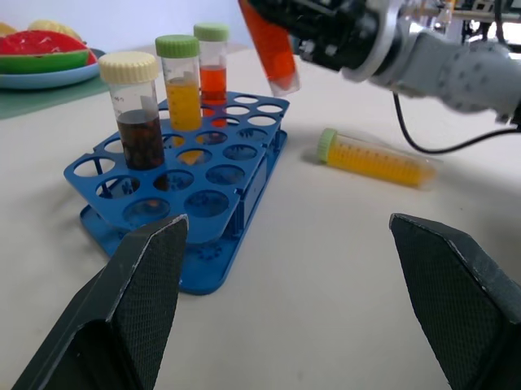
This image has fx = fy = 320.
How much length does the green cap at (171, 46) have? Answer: Around 3 centimetres.
